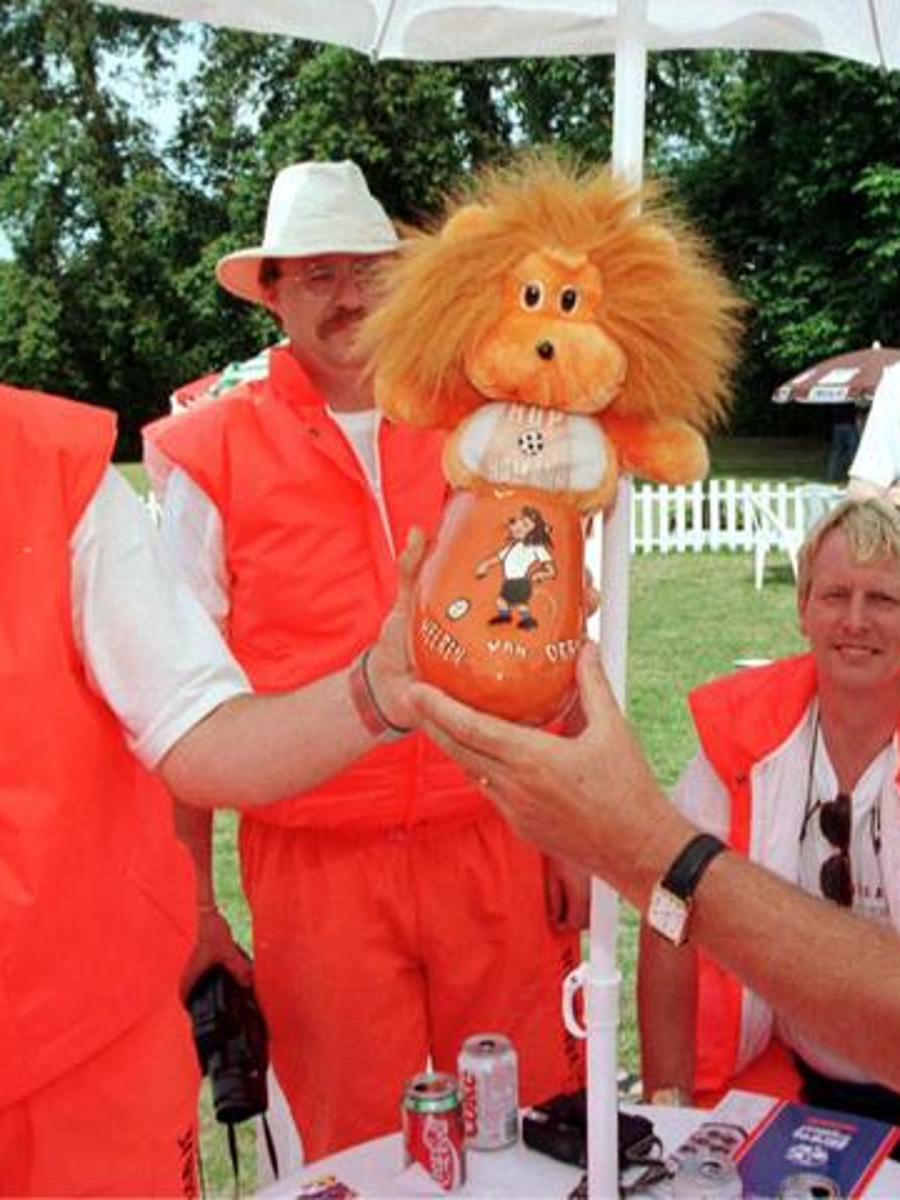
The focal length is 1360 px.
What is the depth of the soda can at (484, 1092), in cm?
212.7
